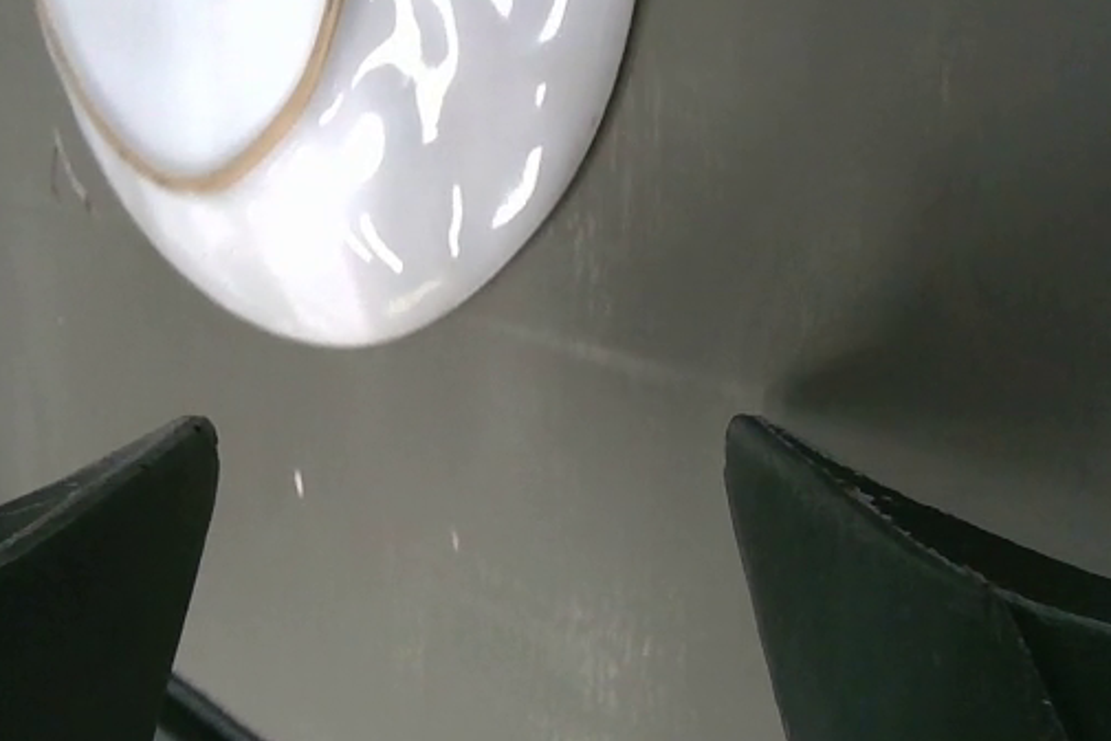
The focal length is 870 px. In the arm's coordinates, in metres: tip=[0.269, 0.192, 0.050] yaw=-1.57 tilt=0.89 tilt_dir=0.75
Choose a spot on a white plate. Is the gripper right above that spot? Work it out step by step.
White plate: at (337, 3)
Going straight down, the gripper lands at: (594, 376)
Error right in the image ≈ -0.041 m
Error up in the image ≈ 0.072 m
Image right, in the arm's axes = (cos(yaw), sin(yaw)) = (cos(-1.57), sin(-1.57)) = (0.001, -1.000)
Image up, in the arm's axes = (-sin(yaw), cos(yaw)) = (1.000, 0.001)
Move = error right × image right + error up × image up = -0.041 × (0.001, -1.000) + 0.072 × (1.000, 0.001) = (0.072, 0.041) m
New position = tip + move = (0.269, 0.192) + (0.072, 0.041) = (0.341, 0.233) m
Length of the move = √(0.072² + 0.041²) = 0.083 m
Lined up (within 0.02 m)? 0.083 ≥ 0.02, so no
